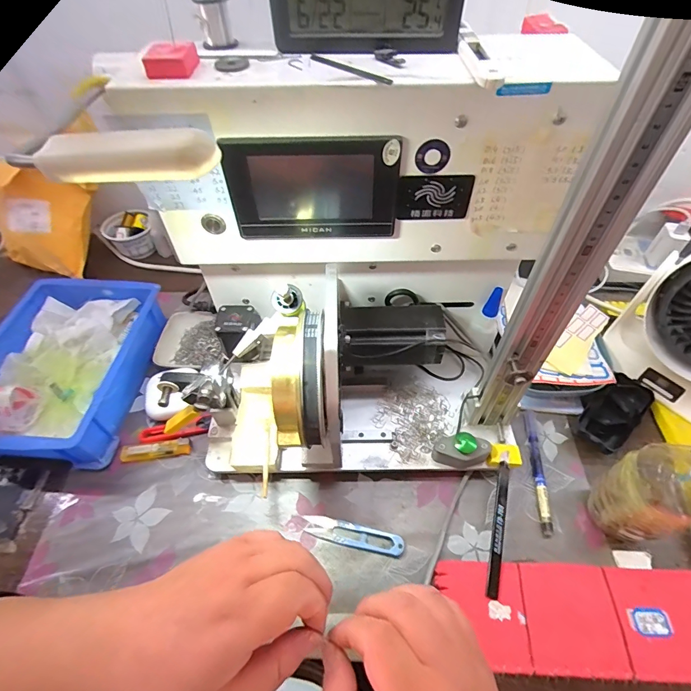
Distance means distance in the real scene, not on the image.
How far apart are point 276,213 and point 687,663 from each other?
20.12 inches

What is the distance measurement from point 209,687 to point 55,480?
0.380 meters

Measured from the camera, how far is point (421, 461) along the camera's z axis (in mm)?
440

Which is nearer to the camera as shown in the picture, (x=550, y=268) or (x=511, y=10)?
(x=550, y=268)

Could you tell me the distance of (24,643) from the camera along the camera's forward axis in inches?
9.03

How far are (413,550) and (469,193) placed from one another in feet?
1.119

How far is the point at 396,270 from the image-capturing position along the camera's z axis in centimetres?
44.2

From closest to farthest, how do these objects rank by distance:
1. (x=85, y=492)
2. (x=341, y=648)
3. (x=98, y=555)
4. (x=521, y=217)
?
1. (x=341, y=648)
2. (x=521, y=217)
3. (x=98, y=555)
4. (x=85, y=492)

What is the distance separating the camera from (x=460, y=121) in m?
0.283

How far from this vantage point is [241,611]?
0.201 m

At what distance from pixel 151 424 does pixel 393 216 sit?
15.42 inches

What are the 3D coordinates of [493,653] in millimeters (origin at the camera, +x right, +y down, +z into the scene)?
(124, 257, 332)

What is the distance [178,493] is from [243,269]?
0.855ft

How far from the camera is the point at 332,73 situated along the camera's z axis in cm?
27.4

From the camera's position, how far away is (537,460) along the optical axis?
0.450 metres

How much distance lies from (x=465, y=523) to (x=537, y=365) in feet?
0.598

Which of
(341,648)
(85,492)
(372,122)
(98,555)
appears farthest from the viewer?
(85,492)

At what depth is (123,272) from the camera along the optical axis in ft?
2.278

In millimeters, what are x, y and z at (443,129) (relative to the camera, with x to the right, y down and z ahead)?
(71, -156, 287)

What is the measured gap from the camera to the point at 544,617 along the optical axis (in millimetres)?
345

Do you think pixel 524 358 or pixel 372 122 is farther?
pixel 524 358

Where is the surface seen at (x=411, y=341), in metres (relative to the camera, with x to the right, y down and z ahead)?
(0.070, -0.004, 0.421)

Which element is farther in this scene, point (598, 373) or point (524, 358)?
point (598, 373)
